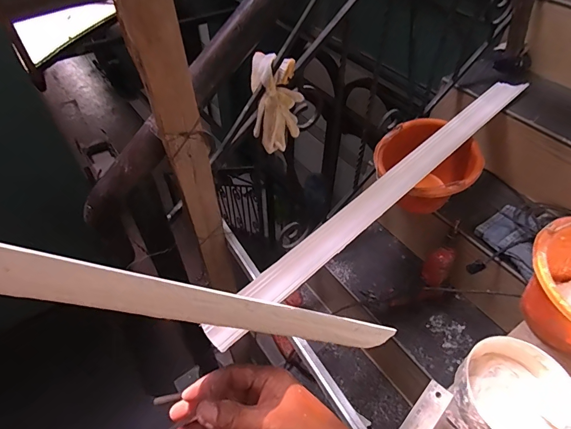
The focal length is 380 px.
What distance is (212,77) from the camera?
60.0cm

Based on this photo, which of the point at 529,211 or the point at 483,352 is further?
the point at 529,211

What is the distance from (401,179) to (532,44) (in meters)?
0.711

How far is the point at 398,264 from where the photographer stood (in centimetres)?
117.4

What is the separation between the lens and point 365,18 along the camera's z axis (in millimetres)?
747

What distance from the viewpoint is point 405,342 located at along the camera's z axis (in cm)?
101.4

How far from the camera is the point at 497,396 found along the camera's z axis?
62.7 centimetres

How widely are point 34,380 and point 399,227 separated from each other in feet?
6.286

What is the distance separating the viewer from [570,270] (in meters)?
0.758

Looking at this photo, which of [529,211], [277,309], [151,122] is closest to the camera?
[277,309]

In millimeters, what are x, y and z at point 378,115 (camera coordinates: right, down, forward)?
(241, -258, 979)

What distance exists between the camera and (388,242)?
1211 mm

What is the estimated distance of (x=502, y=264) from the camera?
0.932m

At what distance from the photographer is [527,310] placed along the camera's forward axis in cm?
72.9

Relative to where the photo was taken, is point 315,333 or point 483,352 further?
point 483,352

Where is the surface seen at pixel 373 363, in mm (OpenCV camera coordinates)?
(271, 460, 1161)

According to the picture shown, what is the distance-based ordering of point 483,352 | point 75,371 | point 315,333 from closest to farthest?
point 315,333, point 483,352, point 75,371

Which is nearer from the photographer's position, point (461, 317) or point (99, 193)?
point (99, 193)

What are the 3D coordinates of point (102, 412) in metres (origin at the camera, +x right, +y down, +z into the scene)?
(-0.900, 0.973, 1.841)

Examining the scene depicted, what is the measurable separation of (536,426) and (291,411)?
18.96 inches

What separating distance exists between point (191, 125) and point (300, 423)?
0.435m

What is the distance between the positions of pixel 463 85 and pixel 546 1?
1.102ft

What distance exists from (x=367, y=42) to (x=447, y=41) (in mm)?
304
